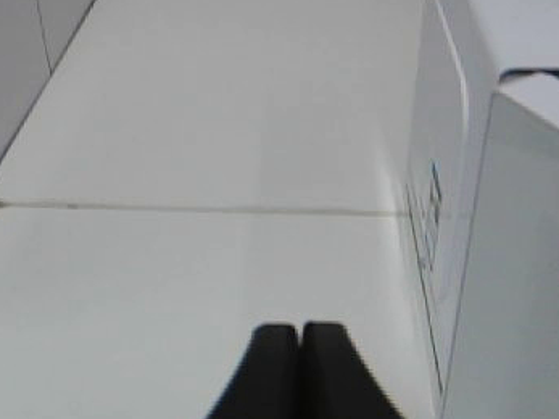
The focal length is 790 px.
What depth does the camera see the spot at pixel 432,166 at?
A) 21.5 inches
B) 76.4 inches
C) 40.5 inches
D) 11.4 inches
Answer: A
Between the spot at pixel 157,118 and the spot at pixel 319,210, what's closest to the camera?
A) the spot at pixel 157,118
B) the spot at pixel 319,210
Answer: B
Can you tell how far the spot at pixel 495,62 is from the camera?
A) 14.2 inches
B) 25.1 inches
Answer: A
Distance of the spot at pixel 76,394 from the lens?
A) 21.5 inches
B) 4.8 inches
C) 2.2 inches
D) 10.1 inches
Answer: A
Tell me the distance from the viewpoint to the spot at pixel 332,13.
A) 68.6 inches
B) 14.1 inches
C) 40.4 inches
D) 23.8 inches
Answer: C
